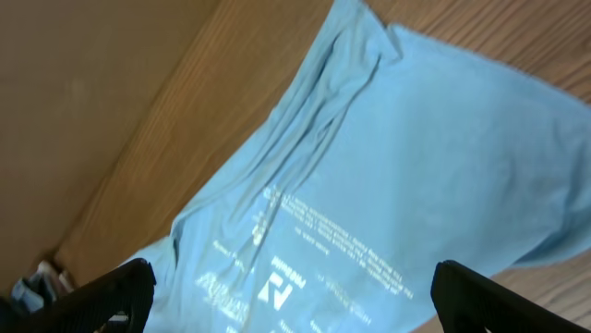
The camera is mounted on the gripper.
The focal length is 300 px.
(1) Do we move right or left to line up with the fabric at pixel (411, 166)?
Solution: right
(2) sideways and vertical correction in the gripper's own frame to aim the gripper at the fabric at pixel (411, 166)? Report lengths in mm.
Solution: right by 133 millimeters, down by 71 millimeters
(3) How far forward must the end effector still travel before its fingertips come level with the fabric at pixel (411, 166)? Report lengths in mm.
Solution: 238 millimeters
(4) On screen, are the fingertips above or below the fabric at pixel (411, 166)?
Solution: below
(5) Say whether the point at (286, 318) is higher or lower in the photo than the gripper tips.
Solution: lower
